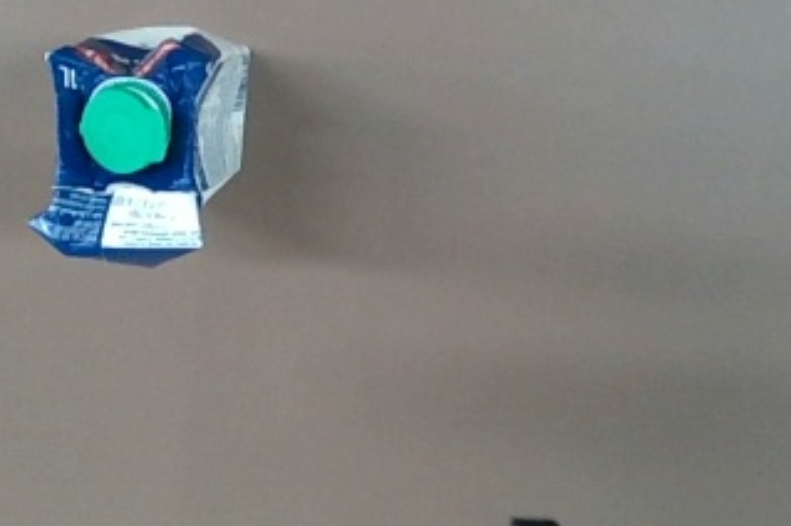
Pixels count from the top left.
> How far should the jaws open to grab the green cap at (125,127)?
32 millimeters
